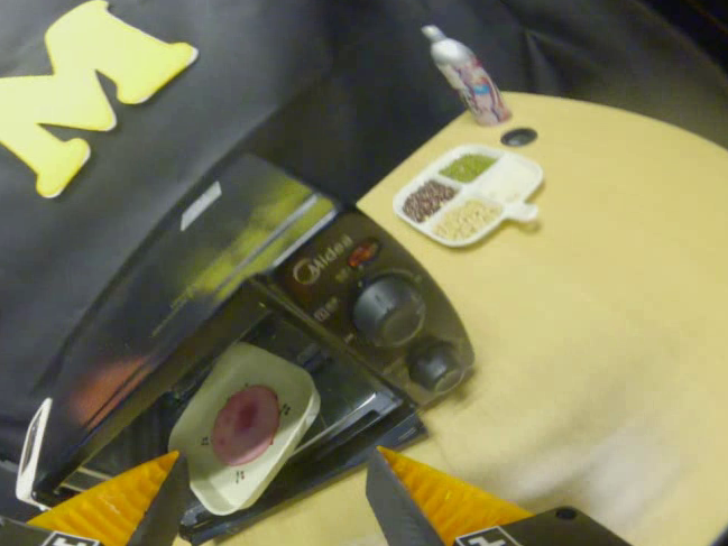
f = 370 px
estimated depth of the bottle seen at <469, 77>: 41.4 cm
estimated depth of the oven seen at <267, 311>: 15.4 cm
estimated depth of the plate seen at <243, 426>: 24.6 cm
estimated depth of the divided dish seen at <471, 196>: 38.9 cm
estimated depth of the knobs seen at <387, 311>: 17.0 cm
